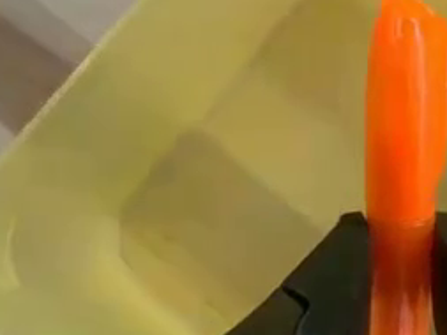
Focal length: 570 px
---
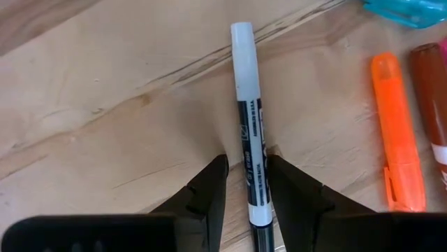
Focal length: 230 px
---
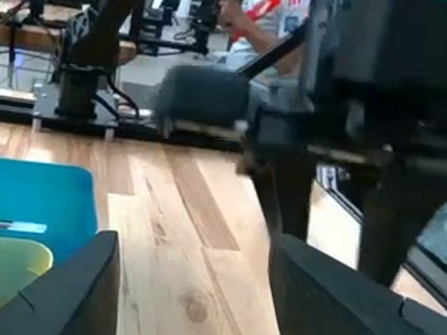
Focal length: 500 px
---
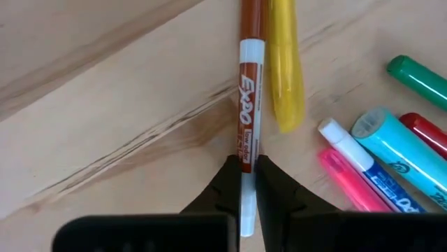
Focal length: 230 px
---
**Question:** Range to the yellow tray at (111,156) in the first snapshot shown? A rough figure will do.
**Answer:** 199 mm

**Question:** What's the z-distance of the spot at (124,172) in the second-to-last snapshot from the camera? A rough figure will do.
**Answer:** 632 mm

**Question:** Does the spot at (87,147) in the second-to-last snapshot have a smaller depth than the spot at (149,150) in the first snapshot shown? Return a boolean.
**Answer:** false

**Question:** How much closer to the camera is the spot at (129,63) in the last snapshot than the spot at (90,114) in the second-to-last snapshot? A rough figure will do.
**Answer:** 633 mm

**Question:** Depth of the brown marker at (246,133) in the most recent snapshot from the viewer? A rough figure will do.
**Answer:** 98 mm

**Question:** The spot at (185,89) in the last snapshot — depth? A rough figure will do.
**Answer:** 97 mm

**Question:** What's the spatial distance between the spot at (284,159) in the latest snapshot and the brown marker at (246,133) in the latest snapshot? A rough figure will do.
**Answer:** 22 mm

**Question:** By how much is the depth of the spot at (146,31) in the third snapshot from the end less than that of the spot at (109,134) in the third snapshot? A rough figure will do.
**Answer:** 648 mm

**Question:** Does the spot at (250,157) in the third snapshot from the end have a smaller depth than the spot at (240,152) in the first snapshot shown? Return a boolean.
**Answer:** true

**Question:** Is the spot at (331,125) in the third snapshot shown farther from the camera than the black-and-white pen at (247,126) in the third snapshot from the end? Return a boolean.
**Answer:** true

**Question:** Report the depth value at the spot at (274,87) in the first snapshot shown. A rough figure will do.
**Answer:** 204 mm

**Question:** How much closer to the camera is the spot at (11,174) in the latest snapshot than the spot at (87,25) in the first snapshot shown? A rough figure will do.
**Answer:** 132 mm

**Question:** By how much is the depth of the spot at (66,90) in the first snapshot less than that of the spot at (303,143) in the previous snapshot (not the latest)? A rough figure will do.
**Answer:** 75 mm

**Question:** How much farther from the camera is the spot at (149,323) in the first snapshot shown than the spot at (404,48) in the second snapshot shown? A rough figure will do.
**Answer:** 120 mm

